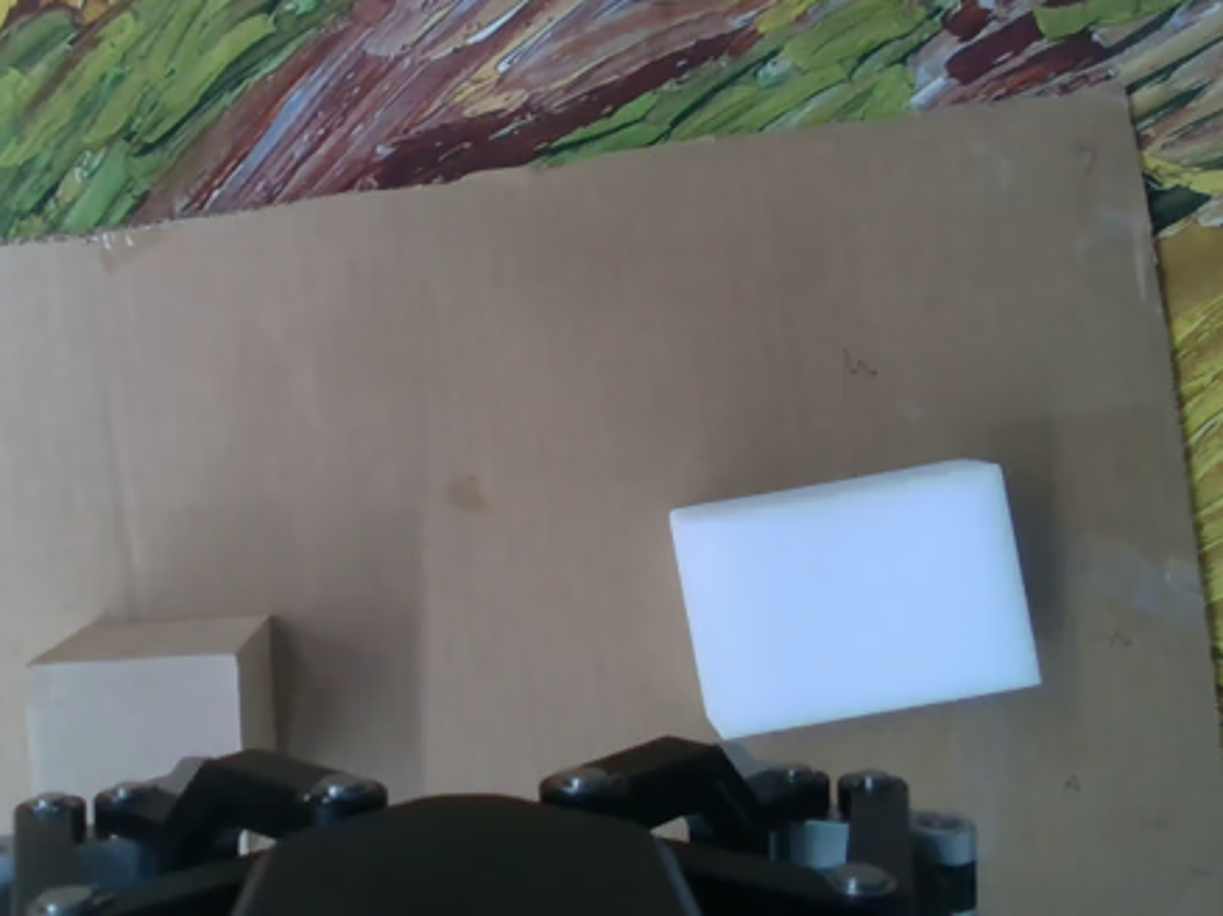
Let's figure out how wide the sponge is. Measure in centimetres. 6.9cm
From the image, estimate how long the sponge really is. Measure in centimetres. 10.0cm
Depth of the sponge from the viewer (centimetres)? 38.4cm
